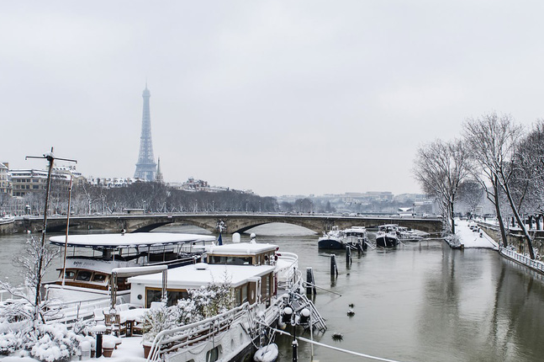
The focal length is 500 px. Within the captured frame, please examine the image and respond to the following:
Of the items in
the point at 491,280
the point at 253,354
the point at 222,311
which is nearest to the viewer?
the point at 222,311

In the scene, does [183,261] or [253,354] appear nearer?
[253,354]

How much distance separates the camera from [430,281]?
40.8 meters

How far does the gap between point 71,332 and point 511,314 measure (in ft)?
83.9

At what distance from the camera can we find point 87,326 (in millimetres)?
13195

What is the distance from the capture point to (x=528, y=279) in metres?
41.6

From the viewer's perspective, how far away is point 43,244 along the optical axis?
1318 cm

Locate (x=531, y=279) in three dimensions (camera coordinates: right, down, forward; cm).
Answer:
(2234, 852, 4153)

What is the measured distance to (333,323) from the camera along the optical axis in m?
26.3

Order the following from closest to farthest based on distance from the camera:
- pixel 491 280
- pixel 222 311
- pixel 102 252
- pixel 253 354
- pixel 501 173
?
pixel 222 311
pixel 253 354
pixel 102 252
pixel 491 280
pixel 501 173

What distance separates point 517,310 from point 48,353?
27572 millimetres

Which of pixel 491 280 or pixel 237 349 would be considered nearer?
pixel 237 349

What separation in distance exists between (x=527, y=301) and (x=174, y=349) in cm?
2776

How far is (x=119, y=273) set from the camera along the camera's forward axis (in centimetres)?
1868

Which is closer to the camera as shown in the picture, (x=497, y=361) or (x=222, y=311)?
(x=222, y=311)

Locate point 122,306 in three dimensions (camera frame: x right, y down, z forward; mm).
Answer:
(-5174, 4372, 17564)

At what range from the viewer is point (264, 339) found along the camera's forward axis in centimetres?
2096

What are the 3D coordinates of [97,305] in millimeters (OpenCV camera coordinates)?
(-6266, 4523, 18342)

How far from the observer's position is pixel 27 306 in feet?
39.3

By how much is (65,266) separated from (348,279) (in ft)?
87.3

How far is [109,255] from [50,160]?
9.25 meters

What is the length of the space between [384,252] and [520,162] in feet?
67.6

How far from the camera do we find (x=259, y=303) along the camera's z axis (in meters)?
20.9
